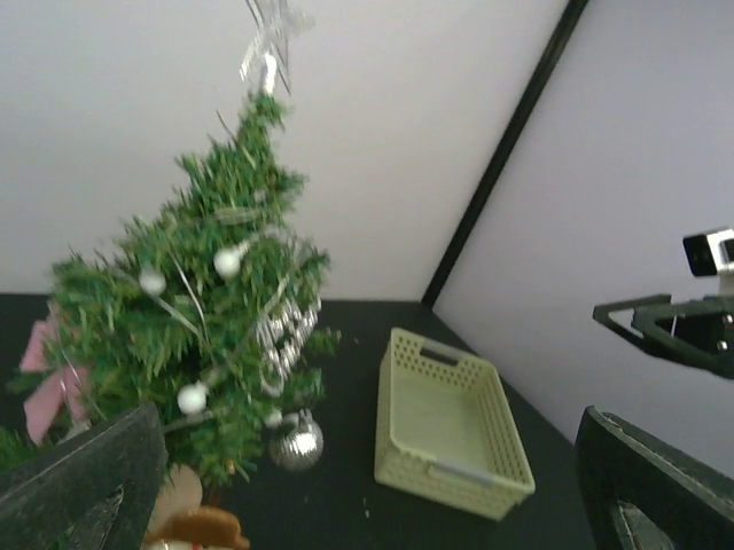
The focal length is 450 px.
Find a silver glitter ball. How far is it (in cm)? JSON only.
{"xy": [296, 452], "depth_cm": 37.8}
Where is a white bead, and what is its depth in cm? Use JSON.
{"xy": [192, 395], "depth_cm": 25.8}
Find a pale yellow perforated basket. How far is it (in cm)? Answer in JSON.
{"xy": [450, 449], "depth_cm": 71.7}
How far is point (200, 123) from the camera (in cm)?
69.3
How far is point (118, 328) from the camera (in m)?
0.274
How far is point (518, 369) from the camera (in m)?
1.027
